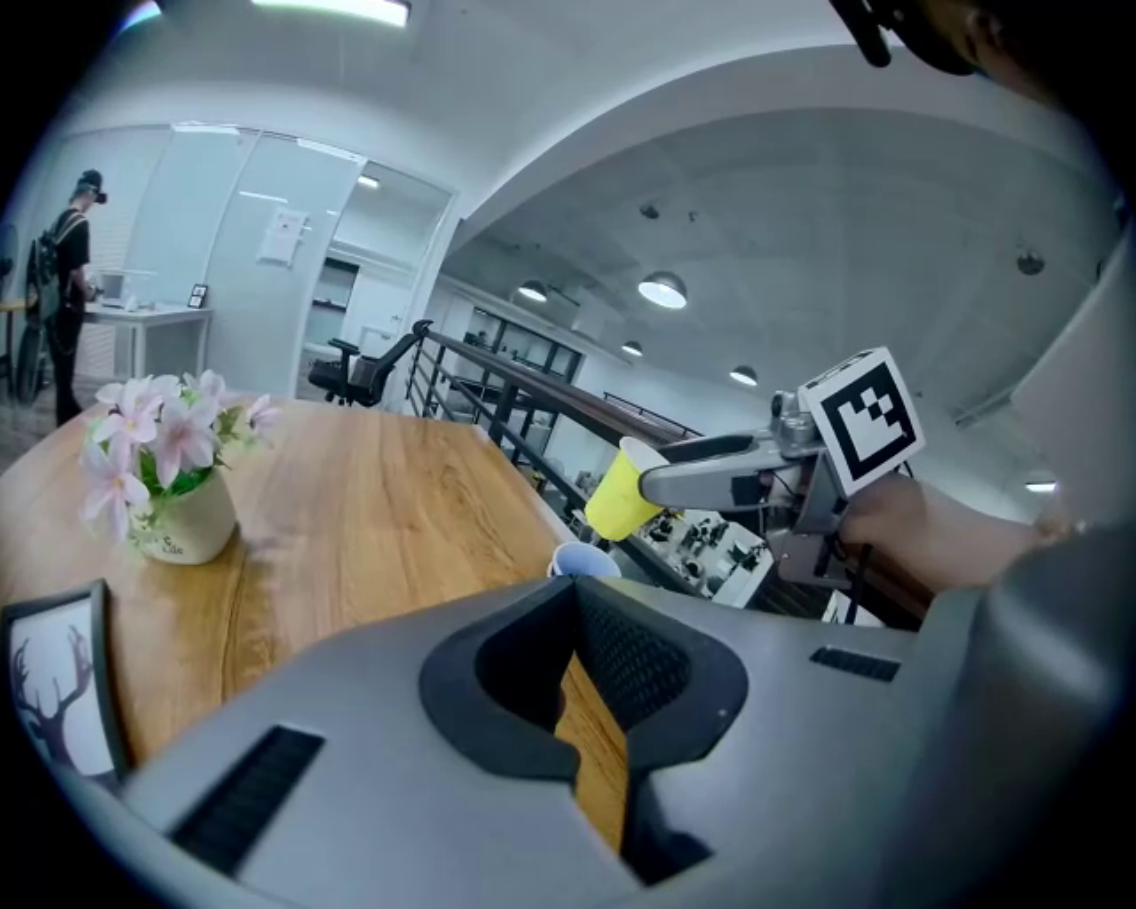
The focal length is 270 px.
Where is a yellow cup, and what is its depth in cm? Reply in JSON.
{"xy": [618, 494], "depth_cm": 21.3}
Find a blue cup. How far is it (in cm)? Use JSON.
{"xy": [581, 561], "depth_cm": 29.4}
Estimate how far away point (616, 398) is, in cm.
656.9
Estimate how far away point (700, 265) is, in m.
3.187
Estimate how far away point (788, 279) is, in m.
2.559
